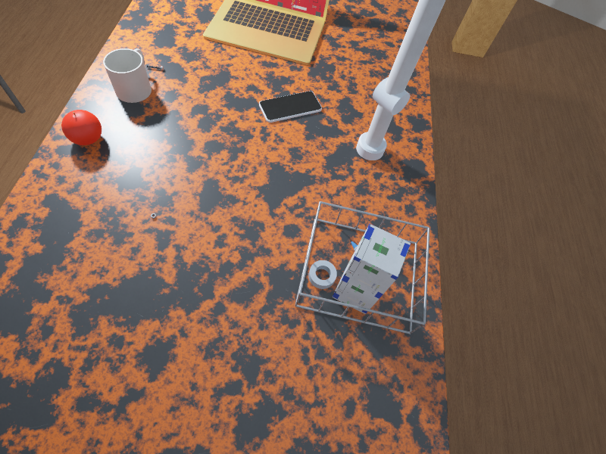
Between the point at x=441, y=274 and the box near x=372, y=268, the more distant from the lens is the point at x=441, y=274.
In terms of distance to the camera, between the laptop near x=270, y=26 and the point at x=578, y=225 the larger belongs to the point at x=578, y=225.
In camera coordinates, the phone near x=289, y=106 has a depth of 1011mm.
Taking depth into account, the phone near x=289, y=106 and the mug near x=130, y=81 are 394mm apart.
